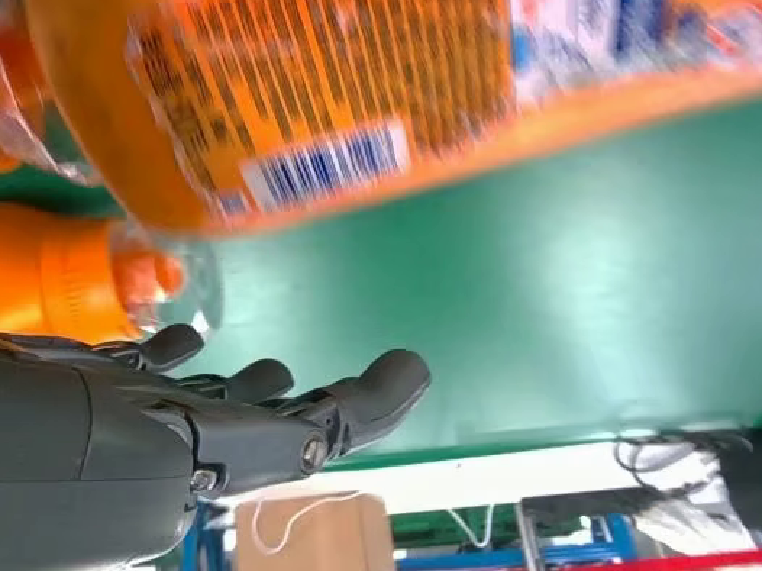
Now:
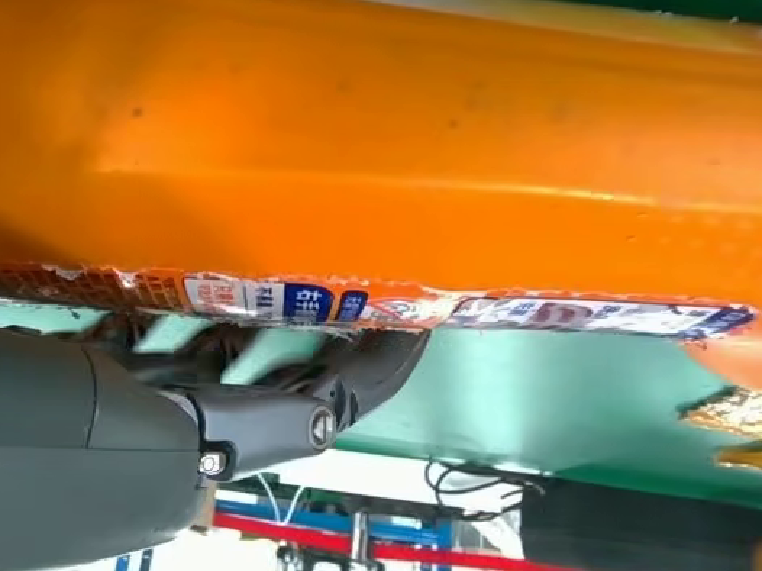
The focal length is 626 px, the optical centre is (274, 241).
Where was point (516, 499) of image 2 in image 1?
[715, 466]
